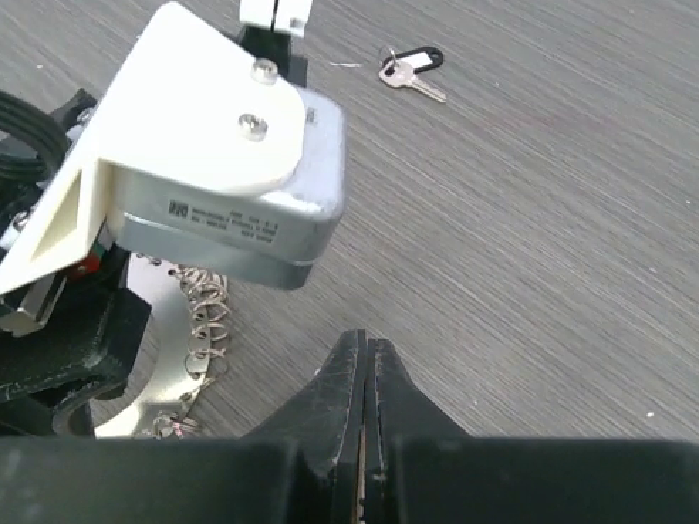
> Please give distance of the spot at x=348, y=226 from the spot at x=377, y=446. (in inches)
10.5
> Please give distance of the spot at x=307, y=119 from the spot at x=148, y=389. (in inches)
8.4
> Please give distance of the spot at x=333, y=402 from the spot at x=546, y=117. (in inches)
13.7
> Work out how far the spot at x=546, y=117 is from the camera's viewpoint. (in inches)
15.3
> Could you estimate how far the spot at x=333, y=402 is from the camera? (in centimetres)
9.6
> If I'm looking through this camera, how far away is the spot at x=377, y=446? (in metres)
0.075
